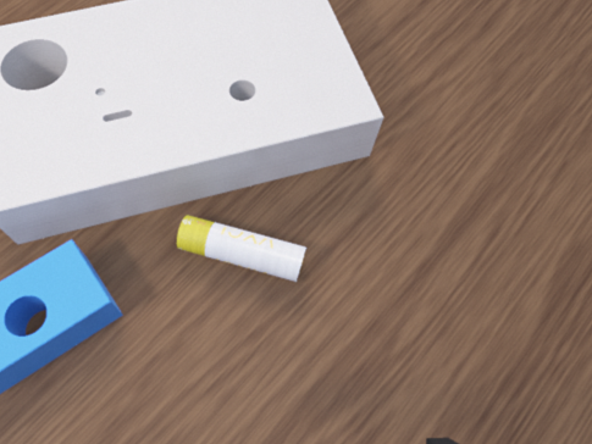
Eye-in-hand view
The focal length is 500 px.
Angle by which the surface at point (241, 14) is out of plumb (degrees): 90
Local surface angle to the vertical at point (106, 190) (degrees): 1
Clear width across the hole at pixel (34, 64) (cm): 3.7
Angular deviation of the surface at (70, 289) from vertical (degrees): 90
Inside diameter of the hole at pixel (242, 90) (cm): 1.4
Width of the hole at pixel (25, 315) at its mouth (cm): 2.0
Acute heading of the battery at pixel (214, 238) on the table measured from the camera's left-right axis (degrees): 15
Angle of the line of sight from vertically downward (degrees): 27
